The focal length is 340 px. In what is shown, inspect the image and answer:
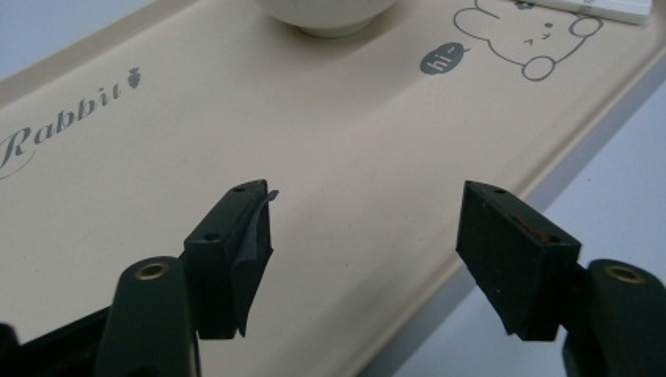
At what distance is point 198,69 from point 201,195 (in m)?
0.116

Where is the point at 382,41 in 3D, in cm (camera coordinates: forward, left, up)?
(25.9, -3.7, 11.2)

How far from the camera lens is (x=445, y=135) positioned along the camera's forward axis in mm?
209

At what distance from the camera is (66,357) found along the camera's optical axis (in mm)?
62

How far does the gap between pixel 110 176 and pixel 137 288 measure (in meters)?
0.194

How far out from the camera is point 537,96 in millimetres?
216

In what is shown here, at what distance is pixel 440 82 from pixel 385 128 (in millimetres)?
55

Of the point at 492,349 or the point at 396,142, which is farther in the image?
the point at 396,142

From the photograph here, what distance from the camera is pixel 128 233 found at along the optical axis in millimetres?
198

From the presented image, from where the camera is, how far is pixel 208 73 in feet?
0.863

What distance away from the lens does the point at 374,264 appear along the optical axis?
0.561 ft

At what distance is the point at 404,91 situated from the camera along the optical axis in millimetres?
231

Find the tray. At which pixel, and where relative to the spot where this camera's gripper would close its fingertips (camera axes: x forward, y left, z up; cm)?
[314,142], offset (10.3, 2.1, 3.7)

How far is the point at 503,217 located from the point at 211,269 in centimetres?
6.9

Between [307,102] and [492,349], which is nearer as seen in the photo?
[492,349]

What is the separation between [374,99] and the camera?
0.754 ft

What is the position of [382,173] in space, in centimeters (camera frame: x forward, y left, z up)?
(19.9, -2.9, 0.9)
